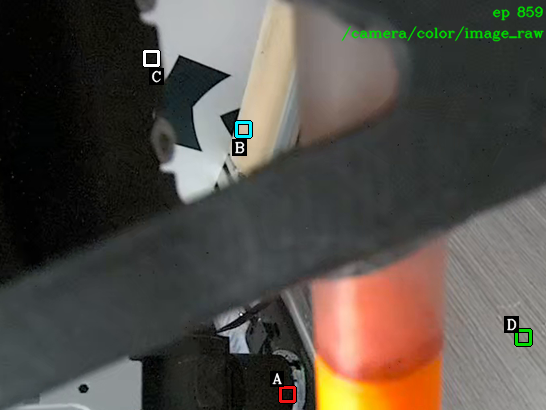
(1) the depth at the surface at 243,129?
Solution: 22.9 inches.
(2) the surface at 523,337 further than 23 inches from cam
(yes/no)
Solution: No.
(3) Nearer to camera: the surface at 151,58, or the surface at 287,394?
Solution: The surface at 151,58.
